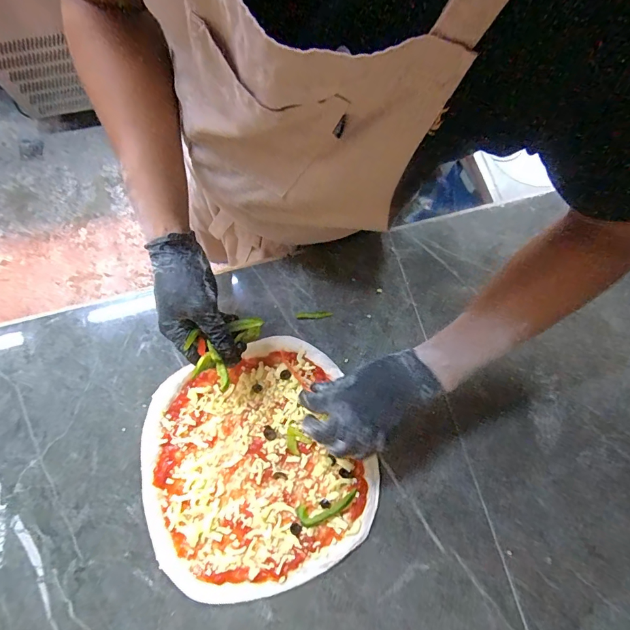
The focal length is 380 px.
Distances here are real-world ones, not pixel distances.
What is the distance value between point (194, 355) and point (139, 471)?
193mm

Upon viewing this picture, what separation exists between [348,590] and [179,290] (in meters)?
0.399

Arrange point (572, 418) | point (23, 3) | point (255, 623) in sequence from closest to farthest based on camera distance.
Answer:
point (255, 623) < point (572, 418) < point (23, 3)

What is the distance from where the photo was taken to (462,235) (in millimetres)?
568

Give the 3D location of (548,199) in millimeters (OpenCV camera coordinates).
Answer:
(350, -173, 572)

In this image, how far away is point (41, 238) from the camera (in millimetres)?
1513

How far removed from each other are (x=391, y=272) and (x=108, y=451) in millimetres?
447

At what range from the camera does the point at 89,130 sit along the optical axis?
1590 mm

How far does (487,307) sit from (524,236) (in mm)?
215

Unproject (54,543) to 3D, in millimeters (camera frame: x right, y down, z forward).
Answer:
(-312, 273, 456)

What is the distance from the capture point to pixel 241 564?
452mm

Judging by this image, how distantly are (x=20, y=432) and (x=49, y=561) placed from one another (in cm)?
15.8

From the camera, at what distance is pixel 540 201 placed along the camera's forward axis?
0.578 m

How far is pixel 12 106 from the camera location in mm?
1588

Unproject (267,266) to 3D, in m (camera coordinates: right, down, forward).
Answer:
(-0.068, -0.069, 0.551)

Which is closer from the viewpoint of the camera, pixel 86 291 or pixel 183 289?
pixel 183 289

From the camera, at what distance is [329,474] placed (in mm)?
478

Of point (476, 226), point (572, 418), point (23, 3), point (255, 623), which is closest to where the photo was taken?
point (255, 623)

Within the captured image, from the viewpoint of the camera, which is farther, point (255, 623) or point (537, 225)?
point (537, 225)

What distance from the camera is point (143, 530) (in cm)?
46.3

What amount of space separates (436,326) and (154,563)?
0.459 metres

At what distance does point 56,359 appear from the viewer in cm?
50.7
